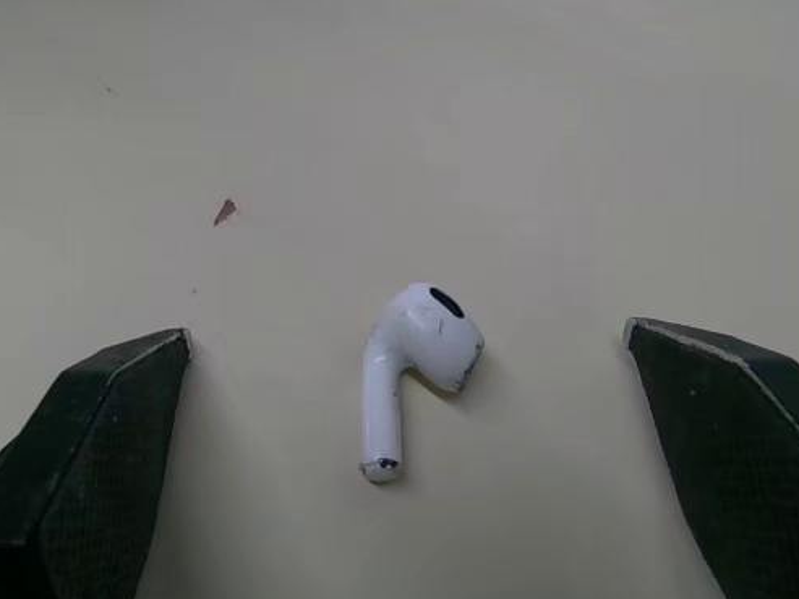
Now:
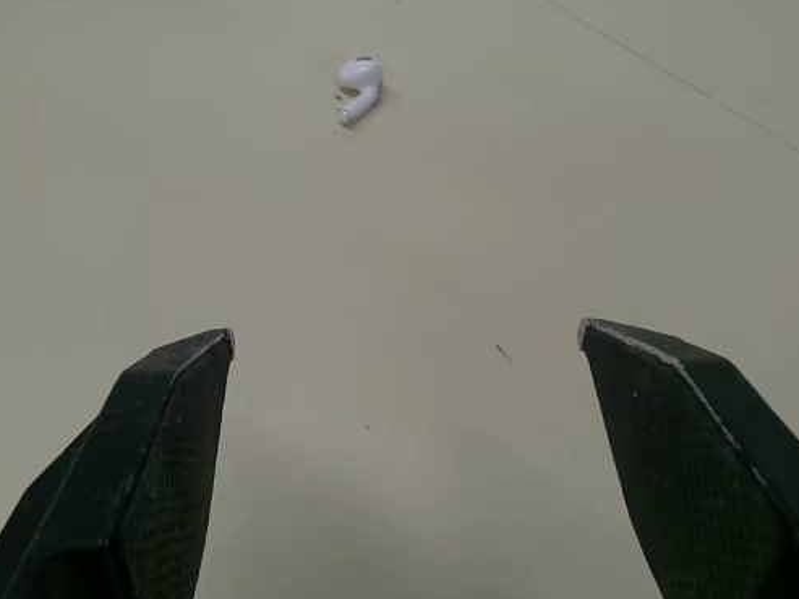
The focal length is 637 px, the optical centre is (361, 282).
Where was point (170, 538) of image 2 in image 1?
on the gripper
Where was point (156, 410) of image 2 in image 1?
on the gripper
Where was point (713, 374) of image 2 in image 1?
on the gripper
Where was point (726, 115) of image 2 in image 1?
out of view
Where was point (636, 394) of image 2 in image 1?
on the gripper
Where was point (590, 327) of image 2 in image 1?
on the gripper
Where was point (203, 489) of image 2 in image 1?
on the gripper
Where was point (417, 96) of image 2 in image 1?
out of view
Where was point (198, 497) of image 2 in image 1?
on the gripper
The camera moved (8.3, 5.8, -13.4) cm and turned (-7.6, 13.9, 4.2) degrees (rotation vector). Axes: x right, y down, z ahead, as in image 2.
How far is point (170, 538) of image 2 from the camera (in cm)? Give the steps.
Match in image 1: it moves with the camera, so can't triangulate
Depth ≈ 7.0 cm
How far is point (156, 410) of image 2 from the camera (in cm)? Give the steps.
Match in image 1: it moves with the camera, so can't triangulate
Depth ≈ 7.1 cm
